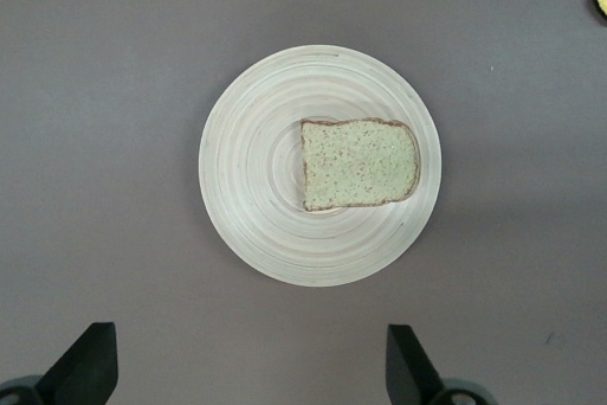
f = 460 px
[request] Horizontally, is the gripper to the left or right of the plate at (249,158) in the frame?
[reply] Right.
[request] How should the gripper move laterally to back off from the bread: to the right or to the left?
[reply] Left.
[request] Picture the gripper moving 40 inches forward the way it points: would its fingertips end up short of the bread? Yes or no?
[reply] No.
